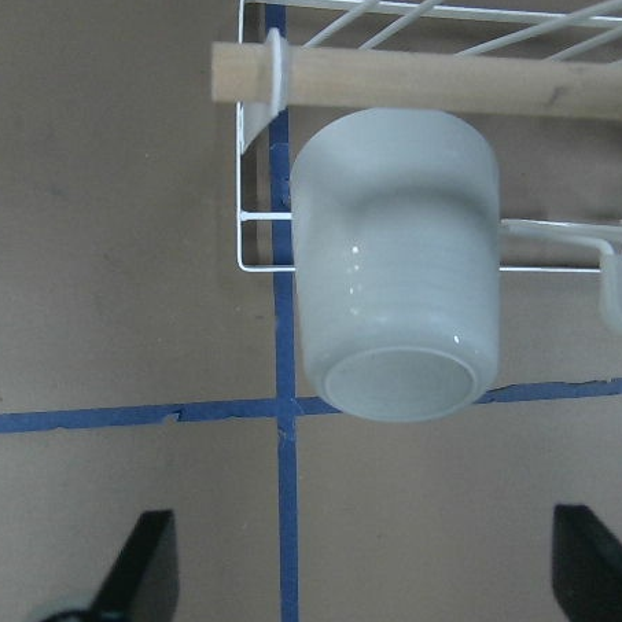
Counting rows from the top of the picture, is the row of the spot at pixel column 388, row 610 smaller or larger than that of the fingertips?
larger
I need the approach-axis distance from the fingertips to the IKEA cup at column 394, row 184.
41 millimeters
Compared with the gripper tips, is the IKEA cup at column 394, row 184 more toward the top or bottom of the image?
top
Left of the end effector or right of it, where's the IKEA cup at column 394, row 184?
right
